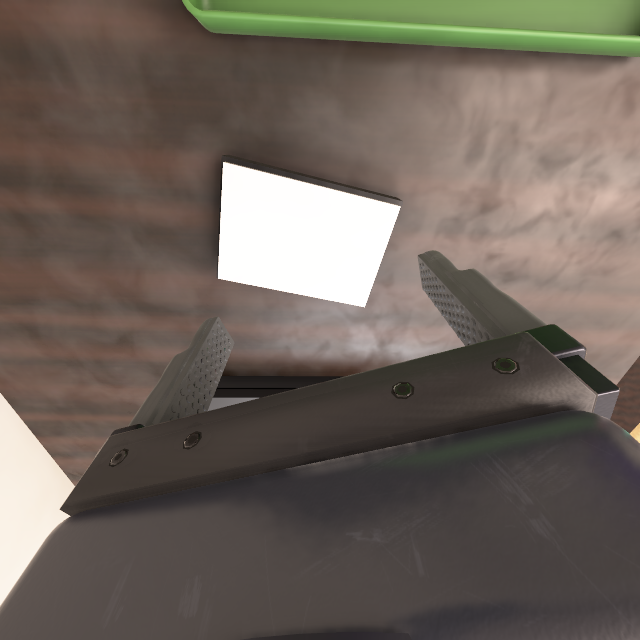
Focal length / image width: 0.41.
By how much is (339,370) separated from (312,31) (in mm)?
270

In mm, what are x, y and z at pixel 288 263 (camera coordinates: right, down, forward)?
(-25, -44, 223)

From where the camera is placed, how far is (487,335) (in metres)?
0.09

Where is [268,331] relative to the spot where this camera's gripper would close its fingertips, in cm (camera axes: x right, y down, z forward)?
(-5.1, 2.1, 13.1)

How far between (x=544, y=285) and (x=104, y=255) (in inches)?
15.57

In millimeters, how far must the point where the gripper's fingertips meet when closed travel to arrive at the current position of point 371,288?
100

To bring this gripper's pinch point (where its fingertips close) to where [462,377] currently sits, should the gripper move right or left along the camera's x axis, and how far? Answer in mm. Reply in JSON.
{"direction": "right", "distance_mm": 30}

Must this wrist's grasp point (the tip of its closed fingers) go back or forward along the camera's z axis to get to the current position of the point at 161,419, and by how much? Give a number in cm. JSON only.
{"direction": "back", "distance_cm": 5.6}

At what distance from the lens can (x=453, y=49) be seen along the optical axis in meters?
0.18

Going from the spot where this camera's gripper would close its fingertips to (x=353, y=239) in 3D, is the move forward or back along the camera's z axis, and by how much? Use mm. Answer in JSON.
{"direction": "forward", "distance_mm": 58}

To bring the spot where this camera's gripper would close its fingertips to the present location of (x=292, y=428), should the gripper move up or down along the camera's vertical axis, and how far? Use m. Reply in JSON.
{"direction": "down", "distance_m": 0.033}

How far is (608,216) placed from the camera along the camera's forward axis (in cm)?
23.4

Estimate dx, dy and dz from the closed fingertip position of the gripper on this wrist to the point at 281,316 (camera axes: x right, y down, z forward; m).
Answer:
(-0.037, 0.006, 0.122)

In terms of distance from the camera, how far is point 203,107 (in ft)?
0.62

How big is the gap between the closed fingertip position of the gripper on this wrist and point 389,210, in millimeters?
98

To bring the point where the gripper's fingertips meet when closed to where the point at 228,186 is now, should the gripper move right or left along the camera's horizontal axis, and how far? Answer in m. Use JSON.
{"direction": "left", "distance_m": 0.061}

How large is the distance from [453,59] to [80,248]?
31.0 cm

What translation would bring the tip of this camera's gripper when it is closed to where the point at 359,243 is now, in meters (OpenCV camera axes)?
(0.031, -0.048, 0.060)

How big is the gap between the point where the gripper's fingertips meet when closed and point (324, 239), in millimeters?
77

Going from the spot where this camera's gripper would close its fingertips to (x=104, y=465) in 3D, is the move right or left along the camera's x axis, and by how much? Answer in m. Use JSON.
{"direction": "left", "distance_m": 0.052}
